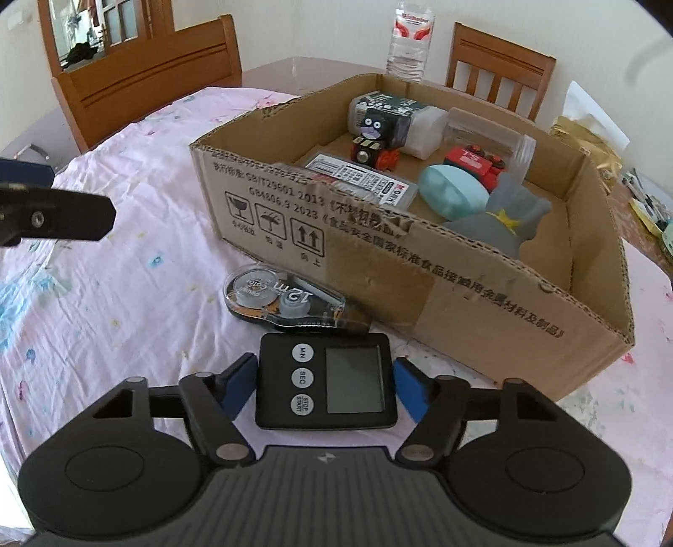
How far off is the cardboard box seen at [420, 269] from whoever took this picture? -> 0.125 m.
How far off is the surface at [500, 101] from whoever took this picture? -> 0.860 m.
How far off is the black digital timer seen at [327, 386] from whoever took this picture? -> 0.146 m.
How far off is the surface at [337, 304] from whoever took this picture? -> 0.163 m.
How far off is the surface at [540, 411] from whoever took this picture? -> 0.067 m.
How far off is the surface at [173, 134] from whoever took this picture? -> 0.321 m.
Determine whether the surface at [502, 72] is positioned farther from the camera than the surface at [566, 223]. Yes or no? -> yes
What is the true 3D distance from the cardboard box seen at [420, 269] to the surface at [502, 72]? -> 1.143 m or so.
